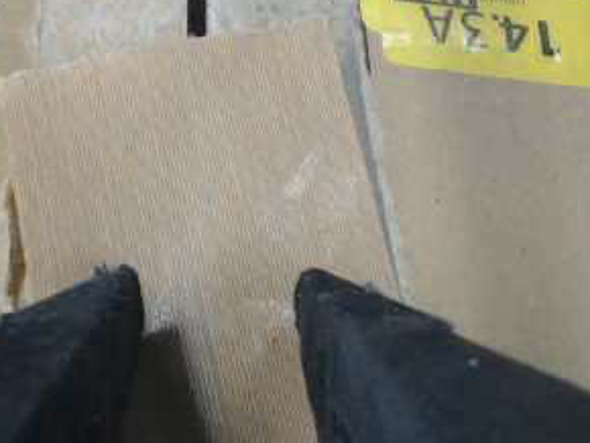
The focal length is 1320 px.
<question>Is the tape at pixel [186, 196] less than 0.1 m from the camera?</question>
<answer>No.</answer>
<question>Tell me the distance from the viewpoint to the spot at pixel [346, 53]. Round it. Tell me briefly.</question>
<answer>The depth of the spot at pixel [346, 53] is 0.20 m.</answer>
<question>please estimate depth for the spot at pixel [450, 192]
Round it. Tell me briefly.</question>
<answer>The depth of the spot at pixel [450, 192] is 0.19 m.</answer>
<question>The spot at pixel [273, 122] is how far from the camera? Round it. Tell me briefly.</question>
<answer>Measured from the camera, the spot at pixel [273, 122] is 0.18 m away.</answer>
<question>0.4 m: is the spot at pixel [157, 415] farther than that from the camera?</question>
<answer>No.</answer>
<question>The spot at pixel [556, 309] — depth? Round it. Tell me briefly.</question>
<answer>From the viewpoint of this photo, the spot at pixel [556, 309] is 0.18 m away.</answer>
<question>Compute the depth of the spot at pixel [483, 220] in camera coordinates. Round it. Tell me briefly.</question>
<answer>The spot at pixel [483, 220] lies at roughly 0.19 m from the camera.</answer>
